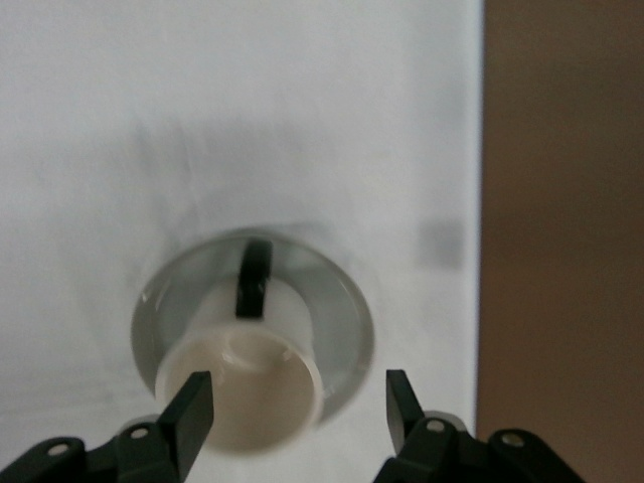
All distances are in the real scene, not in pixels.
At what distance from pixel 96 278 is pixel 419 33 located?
291 mm

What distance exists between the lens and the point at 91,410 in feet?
1.095

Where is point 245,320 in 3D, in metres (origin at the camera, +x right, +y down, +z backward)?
(-0.046, 0.045, -0.226)

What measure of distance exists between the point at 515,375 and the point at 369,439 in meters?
0.144

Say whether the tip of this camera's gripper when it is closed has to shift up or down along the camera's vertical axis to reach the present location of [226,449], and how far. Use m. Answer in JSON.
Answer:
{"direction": "down", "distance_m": 0.074}

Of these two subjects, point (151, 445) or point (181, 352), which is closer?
point (151, 445)

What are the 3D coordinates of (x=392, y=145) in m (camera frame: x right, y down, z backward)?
(0.048, -0.069, -0.274)

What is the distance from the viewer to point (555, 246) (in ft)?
1.004

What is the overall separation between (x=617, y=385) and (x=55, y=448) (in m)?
0.431

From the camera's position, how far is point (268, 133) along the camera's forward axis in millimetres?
268

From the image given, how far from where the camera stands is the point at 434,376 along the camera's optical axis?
33.9cm

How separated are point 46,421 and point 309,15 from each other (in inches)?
15.31

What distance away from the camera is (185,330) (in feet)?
1.003

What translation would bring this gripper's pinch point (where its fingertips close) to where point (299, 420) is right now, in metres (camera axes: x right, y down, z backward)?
(-0.005, 0.053, -0.082)

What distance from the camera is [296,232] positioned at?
0.292 m

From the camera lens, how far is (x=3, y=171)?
10.53 inches

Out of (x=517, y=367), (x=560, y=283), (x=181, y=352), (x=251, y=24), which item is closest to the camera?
(x=181, y=352)

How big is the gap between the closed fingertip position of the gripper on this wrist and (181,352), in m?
0.090

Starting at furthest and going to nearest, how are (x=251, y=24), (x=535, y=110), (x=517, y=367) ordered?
(x=517, y=367) → (x=535, y=110) → (x=251, y=24)

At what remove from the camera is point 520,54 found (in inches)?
10.23

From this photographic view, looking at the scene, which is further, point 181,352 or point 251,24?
point 251,24

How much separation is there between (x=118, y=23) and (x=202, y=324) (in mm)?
196

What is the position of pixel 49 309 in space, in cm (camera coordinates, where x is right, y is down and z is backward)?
(-21.5, 5.2, -30.2)

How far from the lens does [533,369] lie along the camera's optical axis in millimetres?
344

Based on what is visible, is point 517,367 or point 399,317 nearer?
point 399,317

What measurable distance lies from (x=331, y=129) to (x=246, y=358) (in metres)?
0.194

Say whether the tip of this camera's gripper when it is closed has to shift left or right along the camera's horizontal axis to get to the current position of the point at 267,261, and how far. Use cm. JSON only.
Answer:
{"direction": "left", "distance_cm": 3.2}
